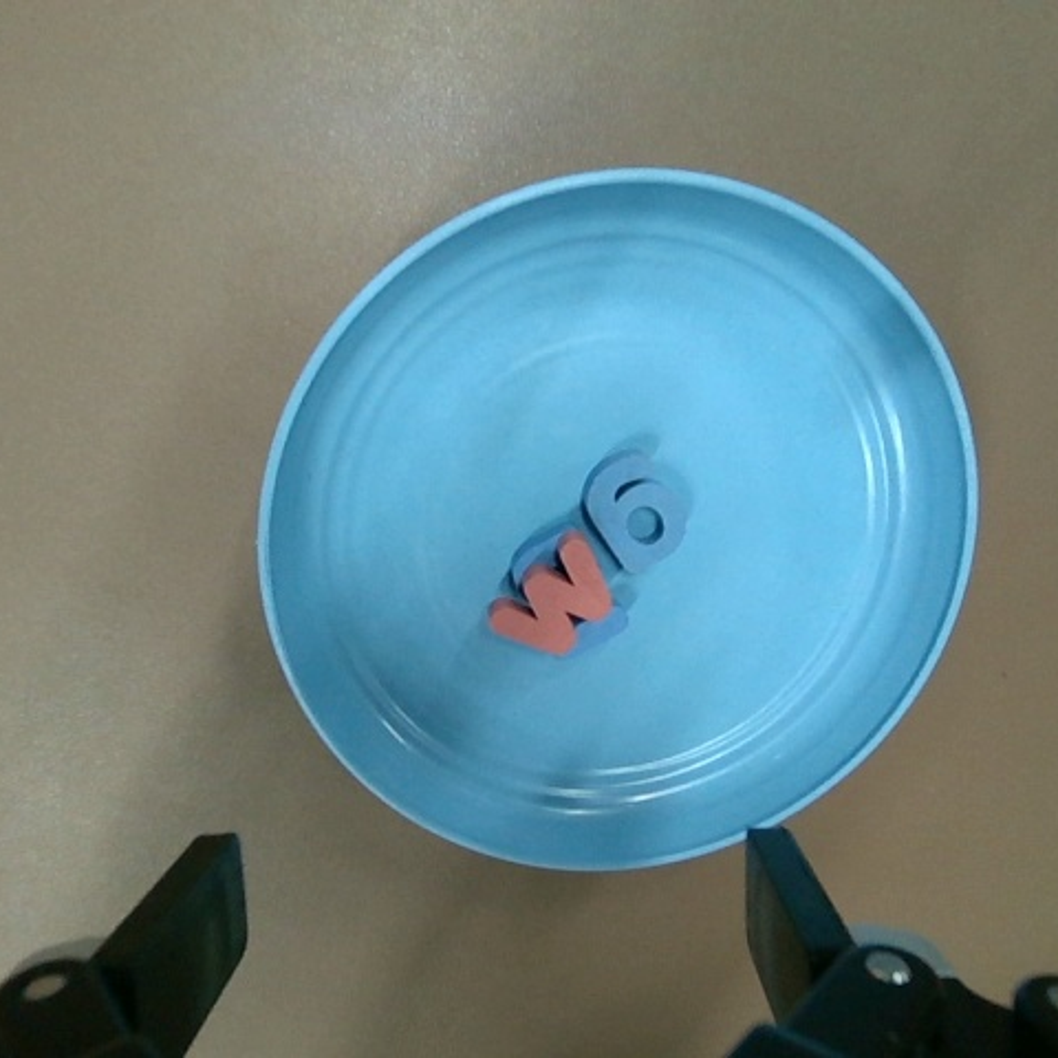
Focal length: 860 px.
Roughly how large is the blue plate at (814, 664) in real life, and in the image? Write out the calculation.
True size: about 19.4 cm
Edges: (261, 520), (977, 520)
Size in pixels = 977 - 261 = 716 px
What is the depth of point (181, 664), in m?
0.25
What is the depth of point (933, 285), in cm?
24.5
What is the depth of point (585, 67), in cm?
21.6
